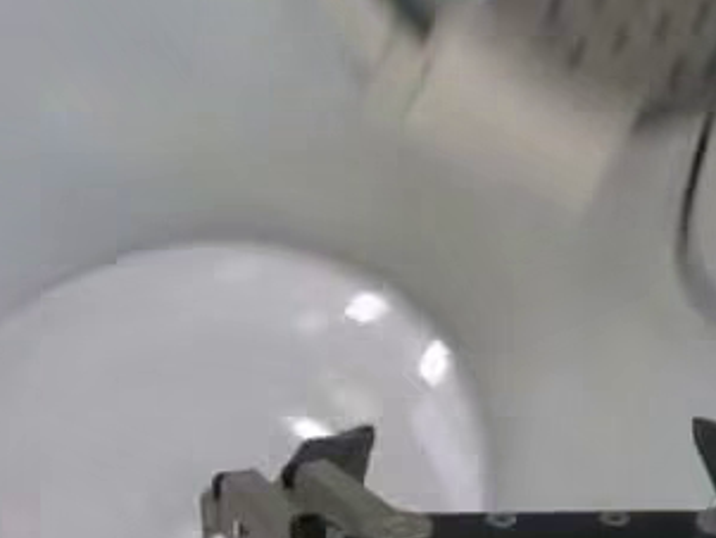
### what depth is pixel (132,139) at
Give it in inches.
Pixel (132,139) sits about 17.7 inches away.

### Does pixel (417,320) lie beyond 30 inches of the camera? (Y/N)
N

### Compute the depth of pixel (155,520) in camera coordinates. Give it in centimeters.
Maybe 47.1 centimeters.

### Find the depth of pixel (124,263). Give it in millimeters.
Looks like 430 millimeters.

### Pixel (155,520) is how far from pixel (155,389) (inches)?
About 3.0 inches.

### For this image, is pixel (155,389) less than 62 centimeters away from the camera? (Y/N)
Y

